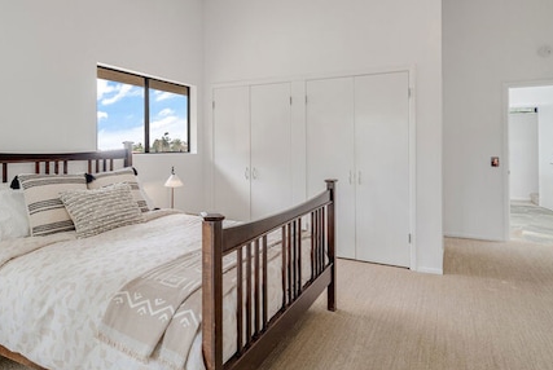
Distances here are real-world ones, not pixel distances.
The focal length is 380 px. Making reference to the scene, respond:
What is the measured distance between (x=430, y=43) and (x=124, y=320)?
3504 mm

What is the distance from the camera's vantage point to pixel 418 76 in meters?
3.67

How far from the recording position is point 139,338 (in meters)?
1.49

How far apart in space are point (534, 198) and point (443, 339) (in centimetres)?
745

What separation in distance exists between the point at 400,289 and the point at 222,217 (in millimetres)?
2425

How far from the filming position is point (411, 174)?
3.75 m

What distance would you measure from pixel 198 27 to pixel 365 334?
3.93 metres

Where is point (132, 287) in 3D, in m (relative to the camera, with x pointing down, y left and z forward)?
(0.45, 0.63, 1.65)

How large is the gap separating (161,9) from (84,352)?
3.63 metres

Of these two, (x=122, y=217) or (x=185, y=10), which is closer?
(x=122, y=217)

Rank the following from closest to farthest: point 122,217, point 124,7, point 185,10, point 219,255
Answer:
1. point 219,255
2. point 122,217
3. point 124,7
4. point 185,10

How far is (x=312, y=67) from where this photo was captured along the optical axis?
4.15 meters

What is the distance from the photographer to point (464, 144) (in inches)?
200

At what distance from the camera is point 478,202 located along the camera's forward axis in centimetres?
503

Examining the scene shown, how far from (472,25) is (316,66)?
2.44 metres

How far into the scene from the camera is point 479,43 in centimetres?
493

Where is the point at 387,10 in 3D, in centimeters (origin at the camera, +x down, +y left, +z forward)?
(-176, -112, 375)

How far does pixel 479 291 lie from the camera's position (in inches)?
128

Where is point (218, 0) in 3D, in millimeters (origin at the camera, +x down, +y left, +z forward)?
(-2278, 721, 4566)

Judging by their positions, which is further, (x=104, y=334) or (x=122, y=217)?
(x=122, y=217)

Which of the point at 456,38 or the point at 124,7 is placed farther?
the point at 456,38

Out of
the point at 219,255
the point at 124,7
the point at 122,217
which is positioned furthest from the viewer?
the point at 124,7

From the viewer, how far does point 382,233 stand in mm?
3946
